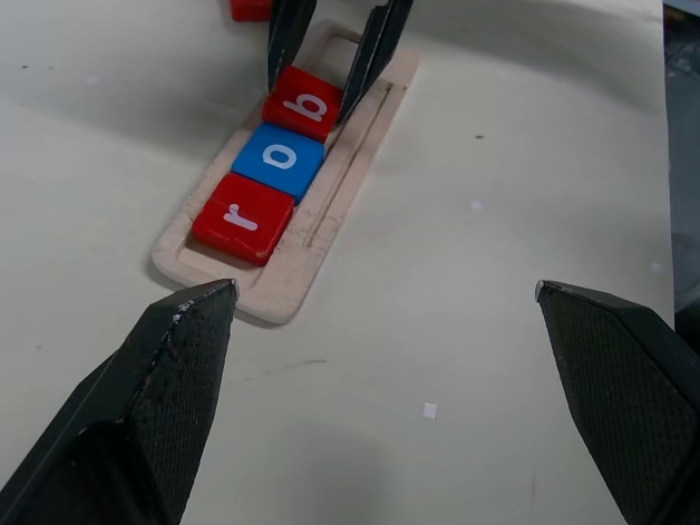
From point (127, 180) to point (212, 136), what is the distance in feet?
0.133

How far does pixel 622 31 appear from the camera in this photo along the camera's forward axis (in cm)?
28.2

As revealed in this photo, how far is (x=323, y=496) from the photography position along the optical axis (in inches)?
5.32

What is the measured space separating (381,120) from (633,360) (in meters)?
0.166

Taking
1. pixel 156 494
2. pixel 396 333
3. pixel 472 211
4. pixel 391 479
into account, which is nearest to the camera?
pixel 156 494

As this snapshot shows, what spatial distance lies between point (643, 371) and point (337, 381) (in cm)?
10.4

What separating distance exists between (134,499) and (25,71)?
20.6cm

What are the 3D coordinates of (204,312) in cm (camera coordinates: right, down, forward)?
(-2.7, 0.9, 8.2)

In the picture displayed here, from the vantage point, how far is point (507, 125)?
225 millimetres

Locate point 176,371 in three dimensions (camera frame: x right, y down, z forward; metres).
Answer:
(-0.028, 0.017, 0.069)

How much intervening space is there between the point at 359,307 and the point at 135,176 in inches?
4.13

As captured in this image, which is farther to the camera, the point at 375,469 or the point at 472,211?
the point at 472,211

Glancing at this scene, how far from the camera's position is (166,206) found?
175mm

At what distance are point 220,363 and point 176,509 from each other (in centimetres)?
2.9

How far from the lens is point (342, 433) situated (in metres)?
0.146

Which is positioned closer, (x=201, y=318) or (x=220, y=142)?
(x=201, y=318)

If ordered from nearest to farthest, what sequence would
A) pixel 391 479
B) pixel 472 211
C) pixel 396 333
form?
pixel 391 479 → pixel 396 333 → pixel 472 211

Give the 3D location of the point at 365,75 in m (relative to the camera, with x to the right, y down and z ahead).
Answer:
(0.007, -0.083, 0.194)

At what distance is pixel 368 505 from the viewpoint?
5.36 inches

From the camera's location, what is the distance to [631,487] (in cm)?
6.9

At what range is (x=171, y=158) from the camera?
0.185m

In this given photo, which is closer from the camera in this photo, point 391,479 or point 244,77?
point 391,479

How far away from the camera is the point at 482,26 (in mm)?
258
